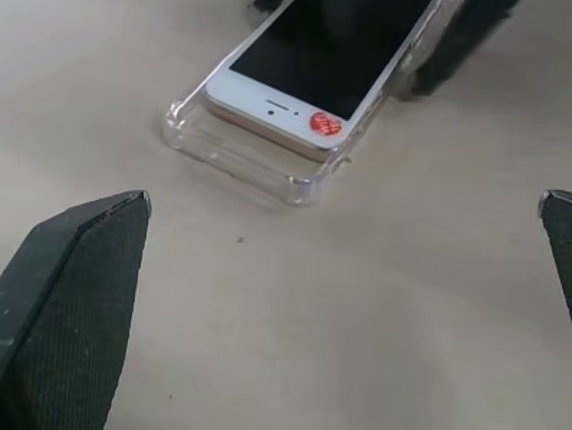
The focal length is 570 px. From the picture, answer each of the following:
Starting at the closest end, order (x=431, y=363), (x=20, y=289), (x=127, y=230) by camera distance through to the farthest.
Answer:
(x=20, y=289) < (x=127, y=230) < (x=431, y=363)

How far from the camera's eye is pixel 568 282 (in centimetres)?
9.2

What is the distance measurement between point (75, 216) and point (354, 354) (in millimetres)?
77

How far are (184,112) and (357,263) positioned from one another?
0.07m

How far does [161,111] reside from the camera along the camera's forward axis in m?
0.18

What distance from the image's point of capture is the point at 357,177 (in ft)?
0.57

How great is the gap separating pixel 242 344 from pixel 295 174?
0.06 meters

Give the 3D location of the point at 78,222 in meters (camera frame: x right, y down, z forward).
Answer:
(-0.028, 0.001, 0.077)

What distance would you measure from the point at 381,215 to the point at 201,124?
6.2 cm

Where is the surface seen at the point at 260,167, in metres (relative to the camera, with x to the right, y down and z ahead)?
(-0.007, -0.014, 0.169)

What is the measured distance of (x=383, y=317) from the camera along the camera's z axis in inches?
5.53

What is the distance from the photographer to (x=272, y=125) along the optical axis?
0.17 metres

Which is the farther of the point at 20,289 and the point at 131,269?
the point at 131,269

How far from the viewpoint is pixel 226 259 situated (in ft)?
0.49

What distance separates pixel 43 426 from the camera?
0.206 ft

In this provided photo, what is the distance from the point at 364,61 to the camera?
198 millimetres

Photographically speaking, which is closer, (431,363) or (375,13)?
(431,363)

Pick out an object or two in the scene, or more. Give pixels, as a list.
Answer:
- clear plastic phone case (266, 151)
